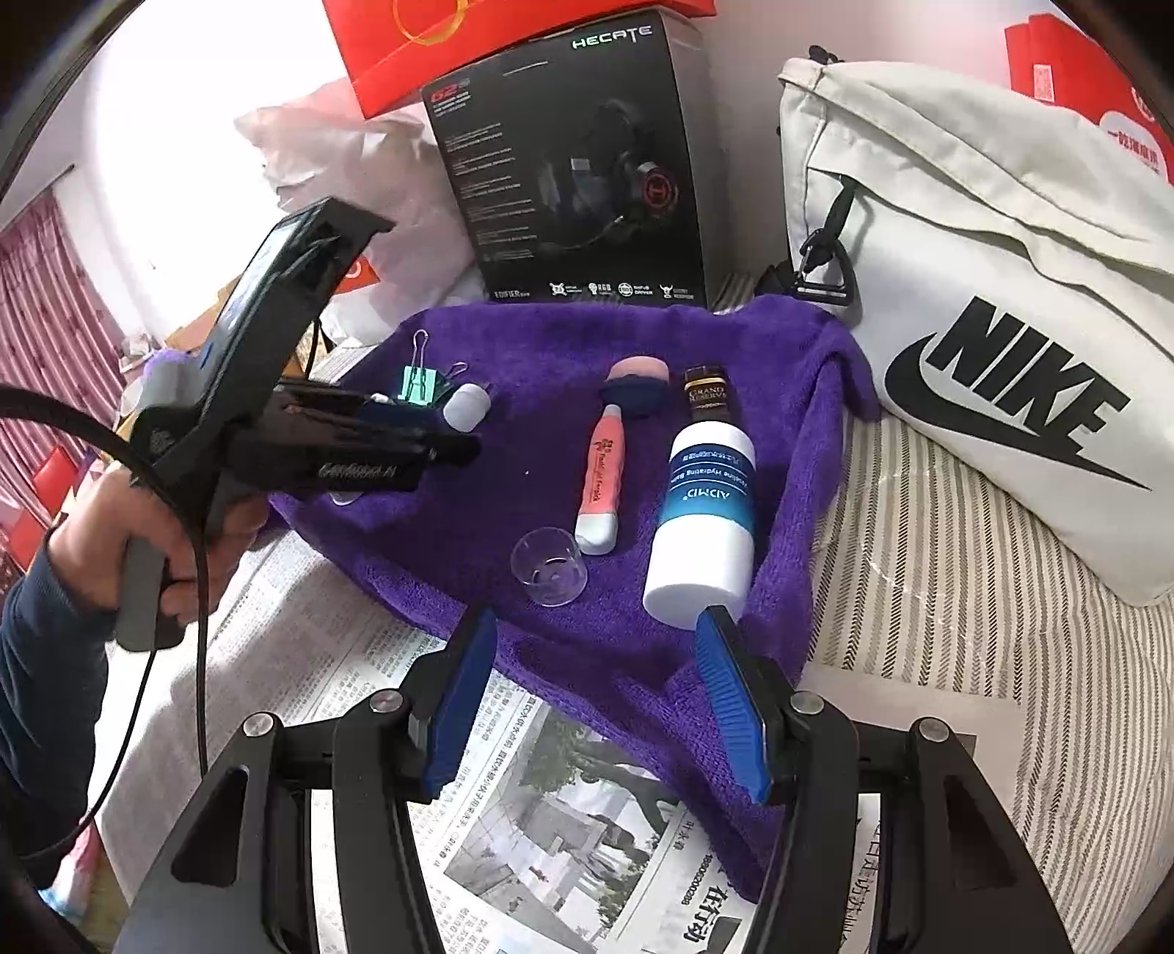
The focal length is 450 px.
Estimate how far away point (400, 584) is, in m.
0.156
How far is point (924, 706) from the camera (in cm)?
11.2
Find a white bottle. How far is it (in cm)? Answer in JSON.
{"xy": [703, 544], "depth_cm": 13.8}
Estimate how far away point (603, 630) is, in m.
0.163
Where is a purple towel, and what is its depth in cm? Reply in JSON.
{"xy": [430, 551], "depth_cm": 20.9}
